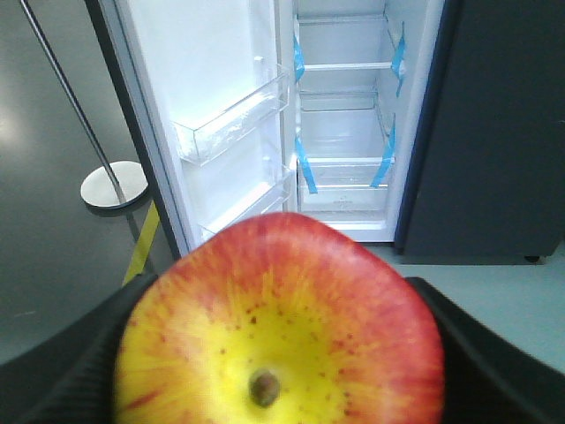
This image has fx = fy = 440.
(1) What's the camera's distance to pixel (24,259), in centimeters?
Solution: Looks like 156.8 cm.
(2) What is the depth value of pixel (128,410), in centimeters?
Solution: 8.1 cm or so.
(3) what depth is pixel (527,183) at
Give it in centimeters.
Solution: Roughly 119.9 cm from the viewpoint.
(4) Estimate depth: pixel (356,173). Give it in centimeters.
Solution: Looks like 134.9 cm.
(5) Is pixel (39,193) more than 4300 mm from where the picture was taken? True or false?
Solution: false
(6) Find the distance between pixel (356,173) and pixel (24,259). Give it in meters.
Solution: ~1.204 m
